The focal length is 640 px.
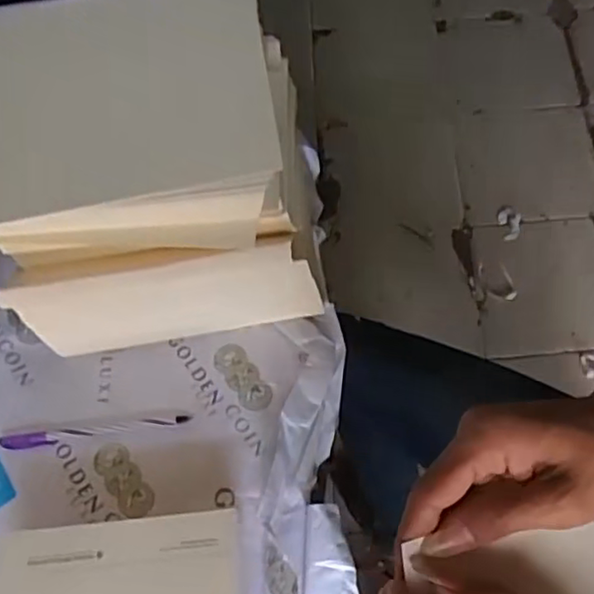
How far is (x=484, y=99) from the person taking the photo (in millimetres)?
1468

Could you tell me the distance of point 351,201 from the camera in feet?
5.057

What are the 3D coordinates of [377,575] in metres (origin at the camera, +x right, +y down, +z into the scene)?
(0.136, 0.470, 1.030)

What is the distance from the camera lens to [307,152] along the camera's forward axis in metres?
0.659

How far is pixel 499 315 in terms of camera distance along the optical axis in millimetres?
1237

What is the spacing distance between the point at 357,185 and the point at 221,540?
1.211m

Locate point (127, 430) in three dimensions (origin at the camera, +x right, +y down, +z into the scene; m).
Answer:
(-0.129, 0.105, 0.513)

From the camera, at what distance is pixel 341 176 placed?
1.519 m

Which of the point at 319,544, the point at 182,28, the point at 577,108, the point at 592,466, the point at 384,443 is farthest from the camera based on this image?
the point at 577,108

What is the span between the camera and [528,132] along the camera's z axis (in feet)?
4.854

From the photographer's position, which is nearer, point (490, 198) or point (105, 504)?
point (105, 504)

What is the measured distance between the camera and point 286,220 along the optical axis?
48.9 centimetres

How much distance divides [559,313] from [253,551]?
0.948m

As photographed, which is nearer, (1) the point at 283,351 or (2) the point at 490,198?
(1) the point at 283,351

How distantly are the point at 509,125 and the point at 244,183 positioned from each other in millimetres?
1207

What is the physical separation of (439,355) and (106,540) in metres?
0.374

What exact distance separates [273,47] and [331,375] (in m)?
0.263

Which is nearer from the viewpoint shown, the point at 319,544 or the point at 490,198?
the point at 319,544

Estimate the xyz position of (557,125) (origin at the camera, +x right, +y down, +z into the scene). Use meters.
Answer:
(0.609, -0.396, 1.465)

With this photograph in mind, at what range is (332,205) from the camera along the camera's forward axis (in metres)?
1.399

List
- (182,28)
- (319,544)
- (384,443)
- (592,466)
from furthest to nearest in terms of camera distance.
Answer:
(384,443)
(182,28)
(319,544)
(592,466)

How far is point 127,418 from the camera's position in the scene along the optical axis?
521 millimetres

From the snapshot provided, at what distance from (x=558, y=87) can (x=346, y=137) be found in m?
0.504
